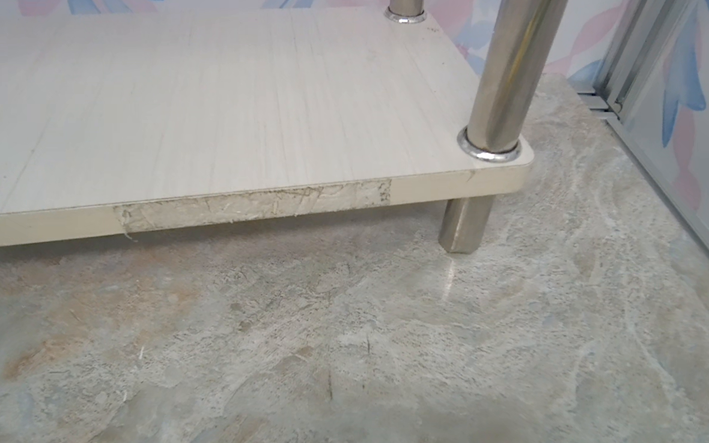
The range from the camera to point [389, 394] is 18.0 cm.
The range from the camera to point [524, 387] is 18.4 cm.
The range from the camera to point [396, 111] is 22.6 cm.
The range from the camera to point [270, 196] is 17.9 cm.
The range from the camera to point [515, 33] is 17.3 cm.
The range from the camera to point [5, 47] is 26.4 cm.
